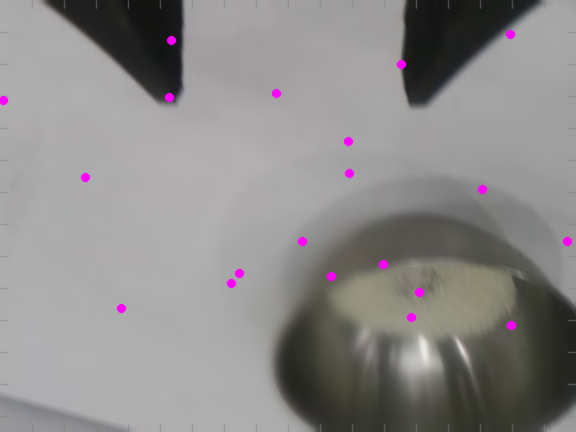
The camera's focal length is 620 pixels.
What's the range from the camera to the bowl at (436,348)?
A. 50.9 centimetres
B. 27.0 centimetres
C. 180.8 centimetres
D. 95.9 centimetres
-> A
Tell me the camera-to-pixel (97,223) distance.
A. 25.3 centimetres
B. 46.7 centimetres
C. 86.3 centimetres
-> B
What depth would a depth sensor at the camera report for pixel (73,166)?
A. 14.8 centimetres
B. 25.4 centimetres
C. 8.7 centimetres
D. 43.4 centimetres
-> D
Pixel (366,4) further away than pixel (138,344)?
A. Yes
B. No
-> B
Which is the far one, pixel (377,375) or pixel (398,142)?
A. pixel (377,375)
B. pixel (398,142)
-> A
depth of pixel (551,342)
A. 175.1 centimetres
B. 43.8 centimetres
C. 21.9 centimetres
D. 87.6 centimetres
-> B
